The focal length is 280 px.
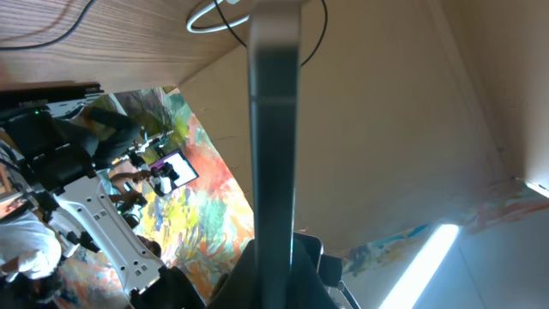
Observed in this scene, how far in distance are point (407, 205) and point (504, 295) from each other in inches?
75.13

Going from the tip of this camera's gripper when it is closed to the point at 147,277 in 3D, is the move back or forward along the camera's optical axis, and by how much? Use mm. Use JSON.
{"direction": "forward", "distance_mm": 318}

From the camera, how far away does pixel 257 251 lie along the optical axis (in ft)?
0.21

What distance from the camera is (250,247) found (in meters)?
0.08

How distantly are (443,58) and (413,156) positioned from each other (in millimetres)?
286

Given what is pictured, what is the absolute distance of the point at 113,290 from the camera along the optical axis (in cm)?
295.6

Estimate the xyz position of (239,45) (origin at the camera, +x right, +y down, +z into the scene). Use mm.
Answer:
(-108, -336, 843)

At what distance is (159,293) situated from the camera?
0.41 meters

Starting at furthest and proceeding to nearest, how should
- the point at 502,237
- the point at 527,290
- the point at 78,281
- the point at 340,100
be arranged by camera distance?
the point at 78,281, the point at 502,237, the point at 527,290, the point at 340,100

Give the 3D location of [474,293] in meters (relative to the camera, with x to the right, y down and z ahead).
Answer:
(1.524, 1.056, 2.096)

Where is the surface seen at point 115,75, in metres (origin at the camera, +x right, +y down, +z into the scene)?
(-0.324, -0.161, 0.560)

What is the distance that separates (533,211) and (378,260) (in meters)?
1.32

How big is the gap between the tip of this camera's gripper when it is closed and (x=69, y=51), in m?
0.44

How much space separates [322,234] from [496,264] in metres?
2.07

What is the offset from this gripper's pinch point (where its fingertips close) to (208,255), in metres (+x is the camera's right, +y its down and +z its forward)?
(-0.735, 1.075, 2.984)

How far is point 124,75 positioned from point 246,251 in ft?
2.04

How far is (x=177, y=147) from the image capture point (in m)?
2.66

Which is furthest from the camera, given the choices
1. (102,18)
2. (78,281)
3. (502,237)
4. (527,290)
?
(78,281)

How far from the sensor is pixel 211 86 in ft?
2.97

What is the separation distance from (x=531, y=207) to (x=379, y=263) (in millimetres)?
1316

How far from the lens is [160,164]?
2538 mm

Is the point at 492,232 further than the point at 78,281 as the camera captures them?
No

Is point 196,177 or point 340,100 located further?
point 196,177

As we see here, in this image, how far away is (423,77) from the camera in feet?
2.55

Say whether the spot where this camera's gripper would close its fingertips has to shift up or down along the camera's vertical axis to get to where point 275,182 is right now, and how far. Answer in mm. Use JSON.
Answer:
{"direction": "up", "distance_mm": 28}

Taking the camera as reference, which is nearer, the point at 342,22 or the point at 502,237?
the point at 342,22

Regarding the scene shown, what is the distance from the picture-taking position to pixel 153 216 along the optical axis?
3.02m
